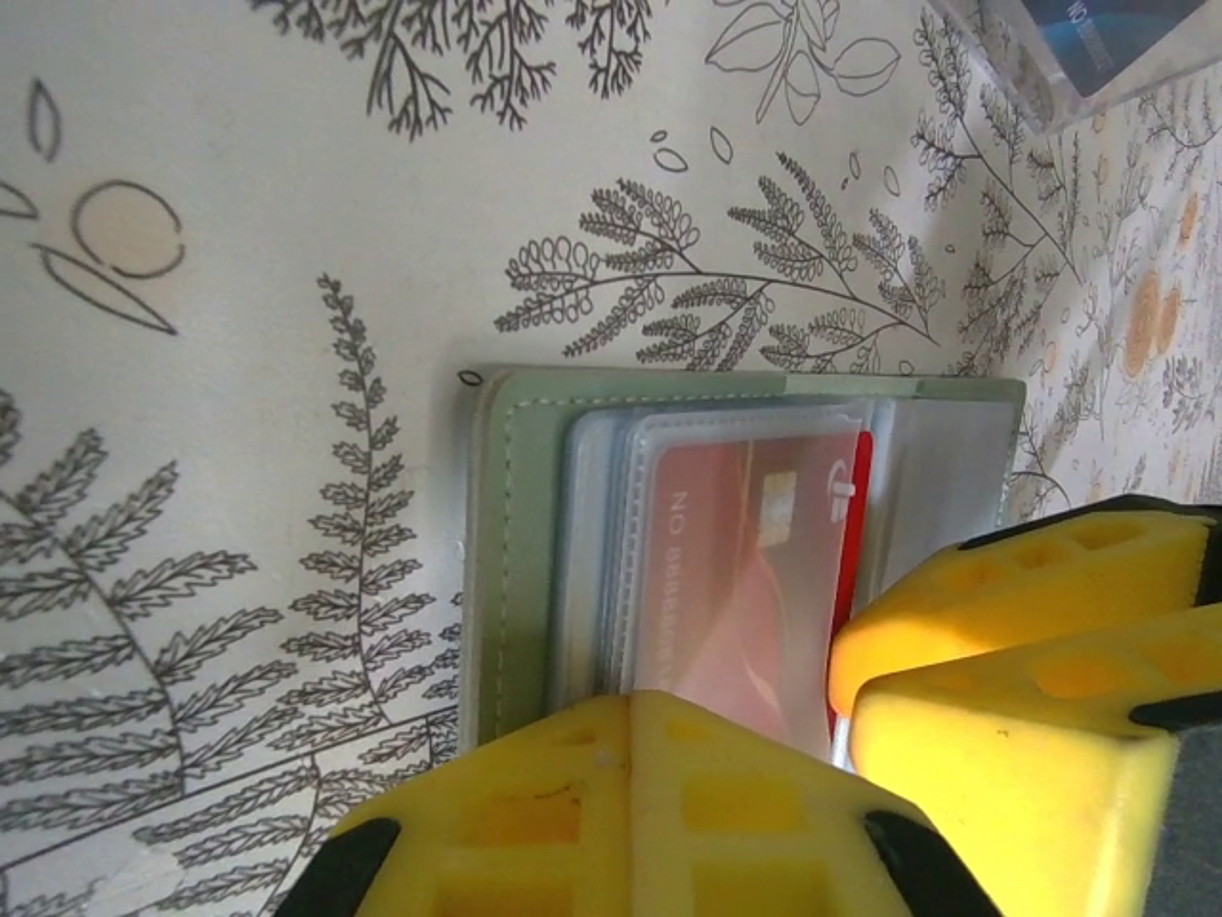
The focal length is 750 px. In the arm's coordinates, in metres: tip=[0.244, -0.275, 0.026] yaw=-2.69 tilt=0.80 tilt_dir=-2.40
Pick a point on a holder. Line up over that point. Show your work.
Holder: pixel (1117, 29)
Where the gripper would land: (569, 696)
Error right in the picture ≈ 0.128 m
Error up in the picture ≈ 0.100 m
Picture right, in the arm's axes = (cos(yaw), sin(yaw)) = (cos(-2.69), sin(-2.69)) = (-0.900, -0.436)
Picture up, in the arm's axes = (-sin(yaw), cos(yaw)) = (0.436, -0.900)
Move = error right × picture right + error up × picture up = 0.128 × (-0.900, -0.436) + 0.100 × (0.436, -0.900) = (-0.072, -0.146) m
Target = tip + move = (0.244, -0.275) + (-0.072, -0.146) = (0.172, -0.421) m
Distance to move = √((-0.072)² + (-0.146)²) = 0.163 m
Lined up already (within 0.02 m)? 0.163 ≥ 0.02, so no
